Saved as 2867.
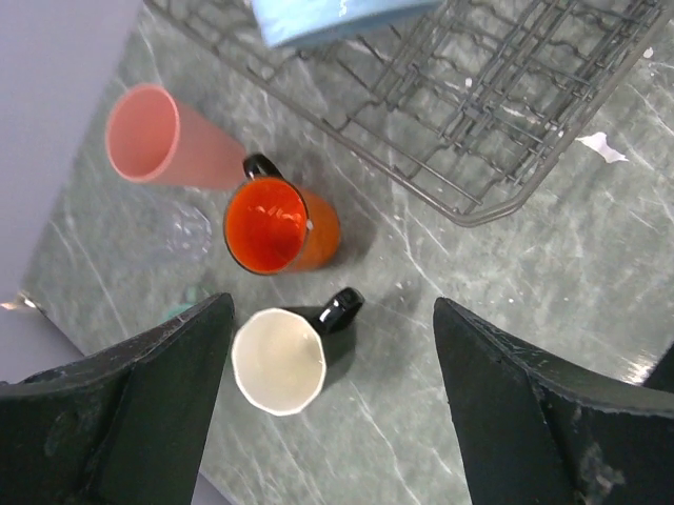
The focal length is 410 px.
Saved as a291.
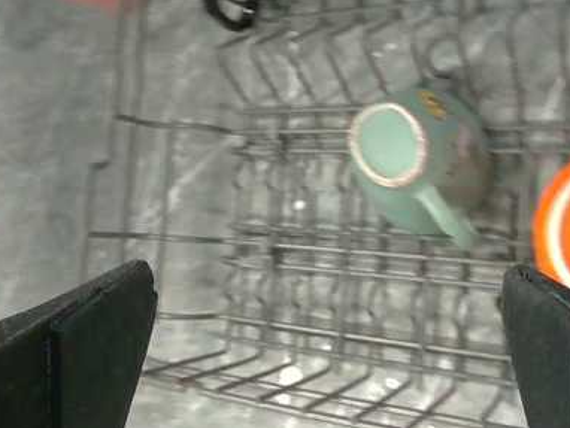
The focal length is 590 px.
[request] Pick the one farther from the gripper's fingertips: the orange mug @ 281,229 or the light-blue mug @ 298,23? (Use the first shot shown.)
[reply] the orange mug
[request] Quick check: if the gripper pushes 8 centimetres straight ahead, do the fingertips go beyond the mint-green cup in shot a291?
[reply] no
